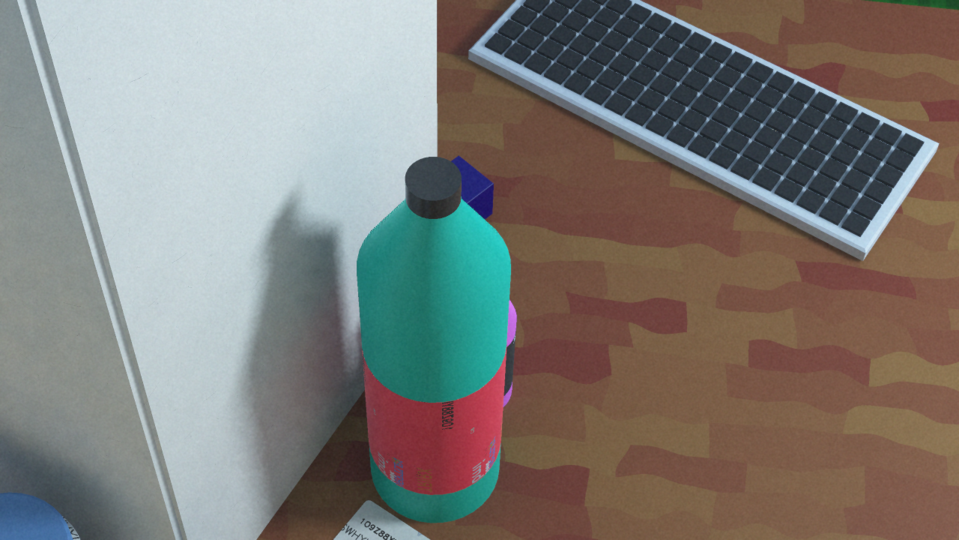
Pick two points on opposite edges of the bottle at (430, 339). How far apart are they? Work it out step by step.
Real size ≈ 8.5 cm
Edges: (361, 339), (506, 339)
Size in the image = 506 − 361 = 145 px
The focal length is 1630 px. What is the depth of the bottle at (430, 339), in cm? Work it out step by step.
Depth = focal length × real size / size in the image = 1630 × 8.5 / 145 = 95.6 cm
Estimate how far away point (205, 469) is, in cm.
94.9
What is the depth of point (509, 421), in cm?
113.5
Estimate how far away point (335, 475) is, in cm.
110.8
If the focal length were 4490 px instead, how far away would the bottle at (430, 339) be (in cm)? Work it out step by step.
Depth = focal length × real size / size in the image = 4490 × 8.5 / 145 = 263.2 cm
